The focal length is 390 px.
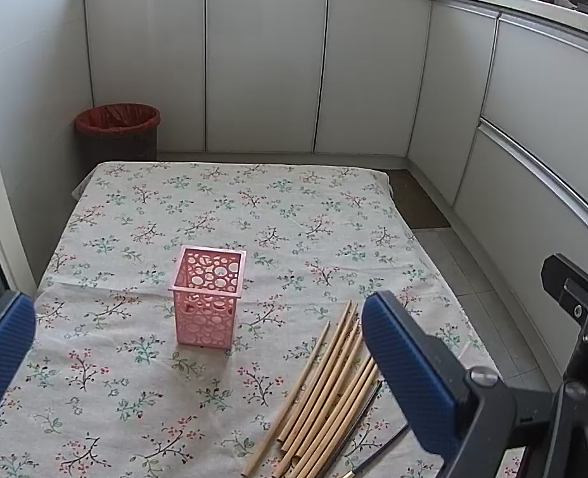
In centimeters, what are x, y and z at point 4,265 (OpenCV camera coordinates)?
(-39.4, 5.1, 43.2)

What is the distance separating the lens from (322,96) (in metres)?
1.295

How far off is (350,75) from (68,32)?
0.928 meters

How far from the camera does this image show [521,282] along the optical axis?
2.975ft

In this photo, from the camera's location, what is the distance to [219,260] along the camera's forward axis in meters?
0.455

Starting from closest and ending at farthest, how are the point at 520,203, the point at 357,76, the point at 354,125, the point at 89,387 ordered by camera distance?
the point at 89,387, the point at 520,203, the point at 357,76, the point at 354,125

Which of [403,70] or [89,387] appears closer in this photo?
[89,387]

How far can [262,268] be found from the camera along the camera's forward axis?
0.577m

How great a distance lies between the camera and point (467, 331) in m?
0.517

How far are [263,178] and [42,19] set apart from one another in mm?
661

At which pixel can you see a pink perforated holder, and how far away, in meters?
(210,297), 0.397 meters

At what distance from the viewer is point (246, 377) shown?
42.7 centimetres

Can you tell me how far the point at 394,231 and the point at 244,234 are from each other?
26.8cm

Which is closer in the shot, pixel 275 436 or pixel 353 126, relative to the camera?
pixel 275 436

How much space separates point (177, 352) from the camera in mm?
438

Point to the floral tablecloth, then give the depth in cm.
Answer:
[151, 426], 35.3 cm

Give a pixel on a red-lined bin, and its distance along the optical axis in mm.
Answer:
(118, 132), 936 mm

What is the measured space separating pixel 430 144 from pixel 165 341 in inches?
46.97

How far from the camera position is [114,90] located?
1.129 m

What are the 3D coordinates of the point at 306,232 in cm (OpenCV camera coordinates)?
(2.2, -1.0, 65.9)
